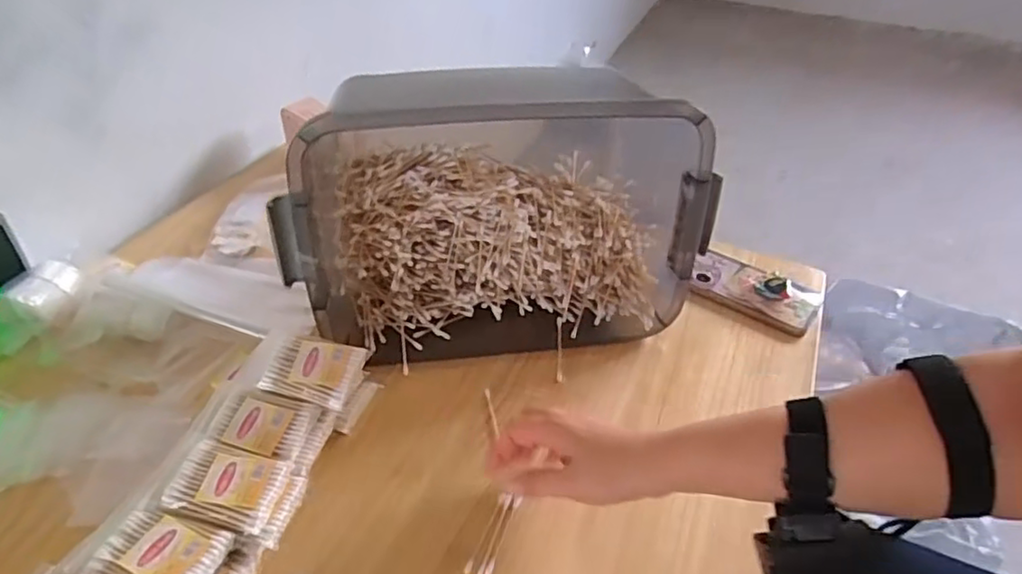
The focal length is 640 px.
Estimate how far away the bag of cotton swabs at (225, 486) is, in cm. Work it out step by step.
Edges: (176, 471), (277, 502)
True size: about 7.6 cm
Size in the image = sqrt((277 - 176)^2 + (502 - 471)^2) = 106 px
Distance = focal length * true size / size in the image = 640 * 7.6 / 106 = 45.9 cm
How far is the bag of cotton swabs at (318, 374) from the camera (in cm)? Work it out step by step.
Edges: (271, 358), (359, 383)
True size: about 7.4 cm
Size in the image = sqrt((359 - 271)^2 + (383 - 358)^2) = 91 px
Distance = focal length * true size / size in the image = 640 * 7.4 / 91 = 52.0 cm
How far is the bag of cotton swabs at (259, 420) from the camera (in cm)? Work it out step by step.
Edges: (219, 412), (306, 435)
True size: about 7.0 cm
Size in the image = sqrt((306 - 219)^2 + (435 - 412)^2) = 90 px
Distance = focal length * true size / size in the image = 640 * 7.0 / 90 = 49.8 cm
